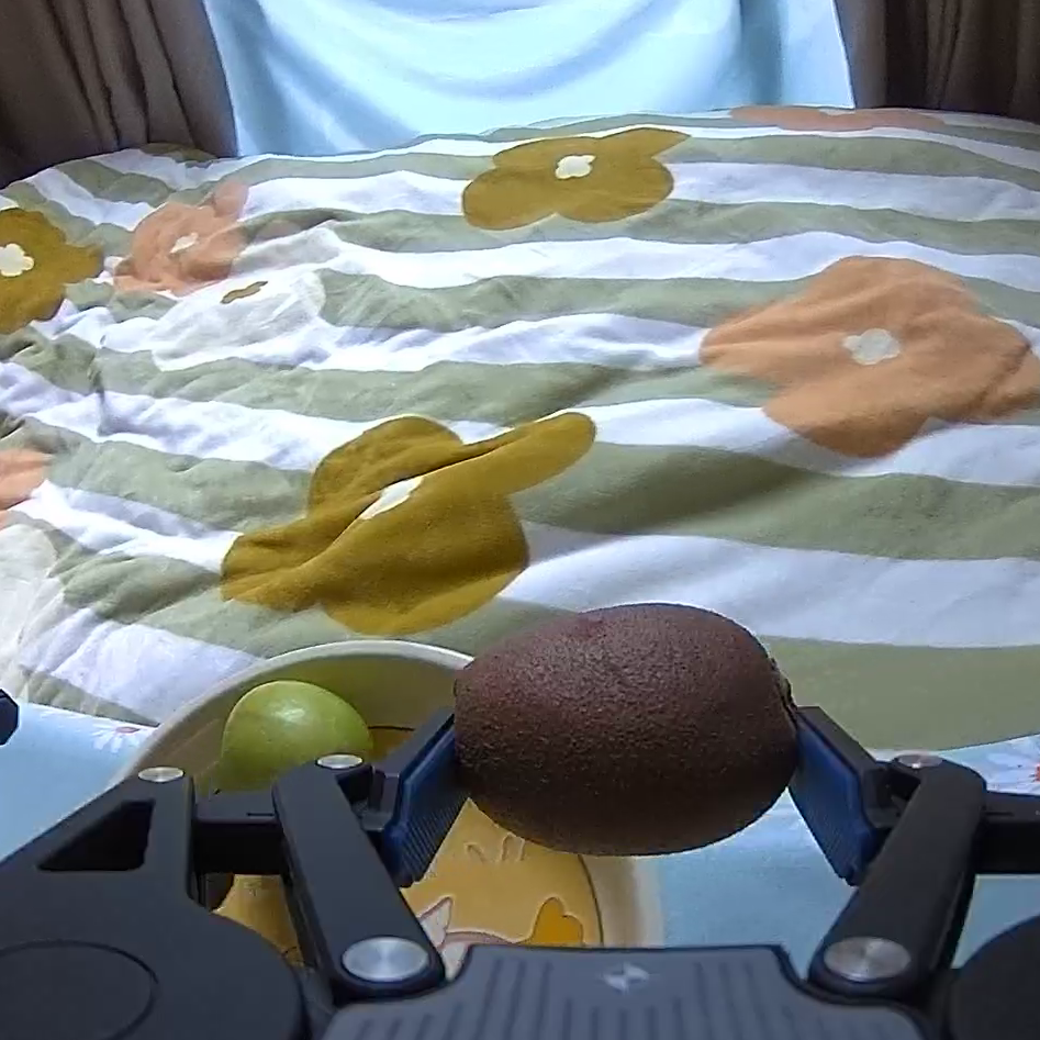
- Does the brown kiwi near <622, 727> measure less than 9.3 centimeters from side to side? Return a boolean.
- True
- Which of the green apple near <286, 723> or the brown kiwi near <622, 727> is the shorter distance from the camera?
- The brown kiwi
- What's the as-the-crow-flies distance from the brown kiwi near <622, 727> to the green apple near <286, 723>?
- 0.151 meters
